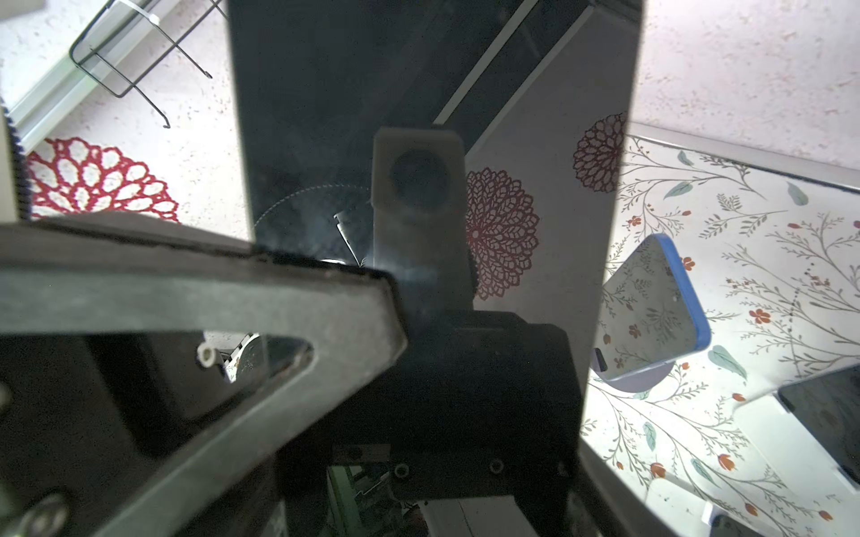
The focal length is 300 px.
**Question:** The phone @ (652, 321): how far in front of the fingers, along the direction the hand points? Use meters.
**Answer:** 0.100

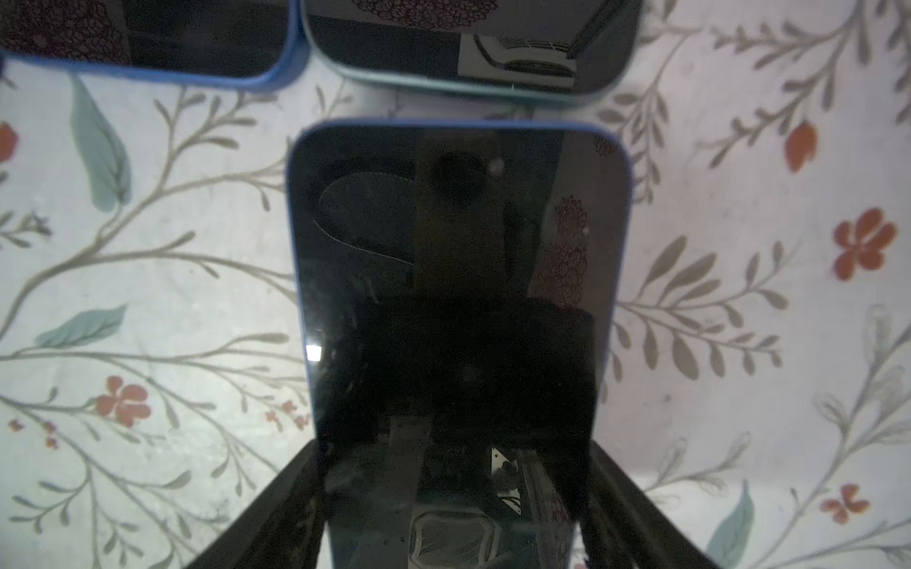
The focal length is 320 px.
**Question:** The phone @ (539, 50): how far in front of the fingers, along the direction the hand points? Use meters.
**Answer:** 0.018

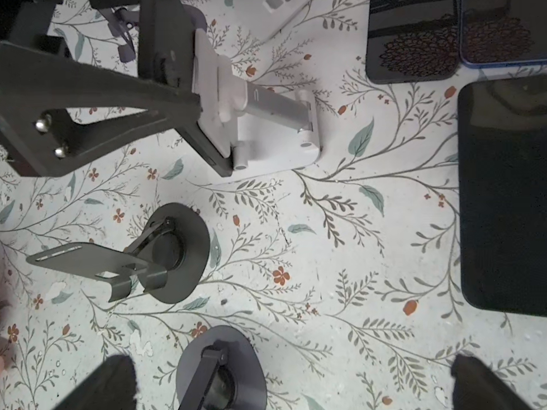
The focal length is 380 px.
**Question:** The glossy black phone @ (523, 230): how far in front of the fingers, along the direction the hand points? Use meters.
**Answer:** 0.135

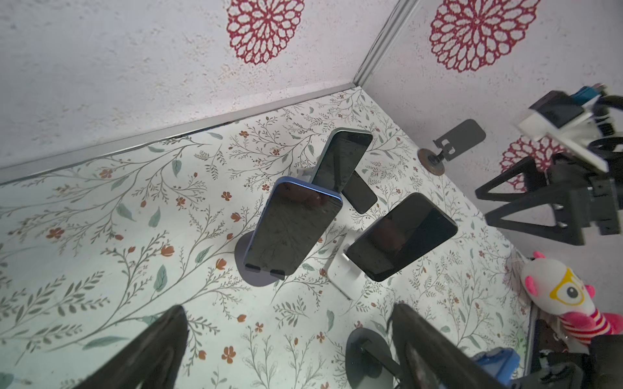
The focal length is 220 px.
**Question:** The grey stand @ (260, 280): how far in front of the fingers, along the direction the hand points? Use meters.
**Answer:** 0.176

